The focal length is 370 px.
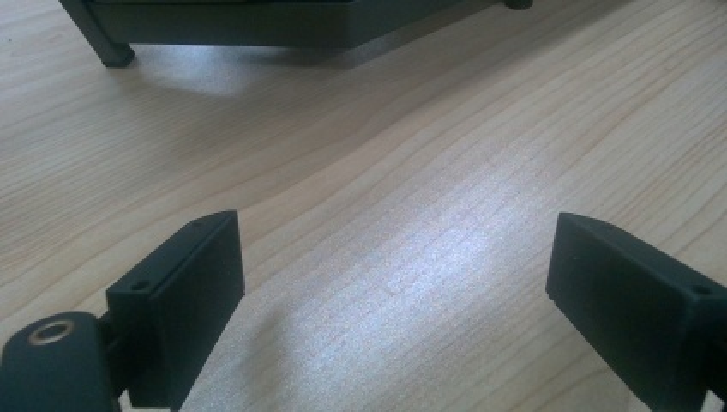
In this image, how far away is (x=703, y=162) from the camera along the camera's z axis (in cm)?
14.9

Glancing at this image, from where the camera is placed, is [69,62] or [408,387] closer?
[408,387]

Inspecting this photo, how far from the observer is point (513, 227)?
0.440 feet

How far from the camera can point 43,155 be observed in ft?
0.545

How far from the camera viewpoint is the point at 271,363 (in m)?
0.110

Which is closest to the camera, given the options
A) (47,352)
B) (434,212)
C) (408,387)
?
(47,352)

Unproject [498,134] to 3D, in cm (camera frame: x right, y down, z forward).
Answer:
(5.9, -3.2, 16.3)

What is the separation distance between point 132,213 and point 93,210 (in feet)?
0.056

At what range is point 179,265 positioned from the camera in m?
0.070

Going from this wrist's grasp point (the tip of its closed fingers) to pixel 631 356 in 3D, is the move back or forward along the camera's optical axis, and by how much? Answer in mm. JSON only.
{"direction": "back", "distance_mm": 44}

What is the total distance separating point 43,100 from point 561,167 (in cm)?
25.1

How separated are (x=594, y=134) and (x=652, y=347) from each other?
122 mm

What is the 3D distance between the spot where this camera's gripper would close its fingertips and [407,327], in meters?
0.030

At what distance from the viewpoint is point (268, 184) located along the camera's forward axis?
0.496 feet

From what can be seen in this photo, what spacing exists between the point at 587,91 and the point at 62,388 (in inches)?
8.34

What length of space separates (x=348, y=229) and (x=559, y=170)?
0.290 ft

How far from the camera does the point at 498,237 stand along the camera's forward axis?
0.434 feet

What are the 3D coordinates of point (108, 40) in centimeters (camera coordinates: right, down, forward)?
(-13.0, -8.4, 18.8)

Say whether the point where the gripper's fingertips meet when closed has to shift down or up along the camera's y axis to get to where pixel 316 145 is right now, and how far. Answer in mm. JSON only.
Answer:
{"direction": "up", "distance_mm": 34}

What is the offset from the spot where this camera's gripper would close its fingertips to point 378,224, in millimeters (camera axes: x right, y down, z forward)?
(-4, -1, 24)

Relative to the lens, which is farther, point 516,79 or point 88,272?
point 516,79

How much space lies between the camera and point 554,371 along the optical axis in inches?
4.13

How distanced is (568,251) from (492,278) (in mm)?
39

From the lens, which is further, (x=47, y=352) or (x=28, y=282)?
(x=28, y=282)

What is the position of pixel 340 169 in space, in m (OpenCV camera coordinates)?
(-0.010, -0.015, 0.155)

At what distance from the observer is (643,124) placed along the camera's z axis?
163 mm

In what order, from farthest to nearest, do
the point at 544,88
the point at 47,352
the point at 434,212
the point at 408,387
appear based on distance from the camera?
the point at 544,88, the point at 434,212, the point at 408,387, the point at 47,352
